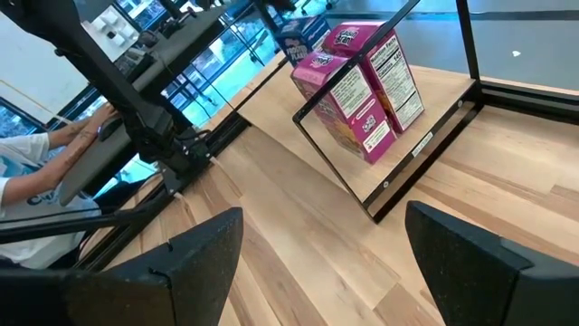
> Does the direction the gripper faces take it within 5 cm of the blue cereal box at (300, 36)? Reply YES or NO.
NO.
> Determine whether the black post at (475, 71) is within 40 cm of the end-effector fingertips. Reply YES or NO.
YES.
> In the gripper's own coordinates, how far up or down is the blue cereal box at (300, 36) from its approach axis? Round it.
Up 8 cm.
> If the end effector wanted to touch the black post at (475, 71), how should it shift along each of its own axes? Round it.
Right 19 cm, then up 4 cm, then forward 25 cm.
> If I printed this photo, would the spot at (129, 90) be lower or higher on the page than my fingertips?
Higher.
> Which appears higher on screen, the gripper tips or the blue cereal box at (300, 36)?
The blue cereal box at (300, 36).
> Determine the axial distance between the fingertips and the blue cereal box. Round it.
32 cm.
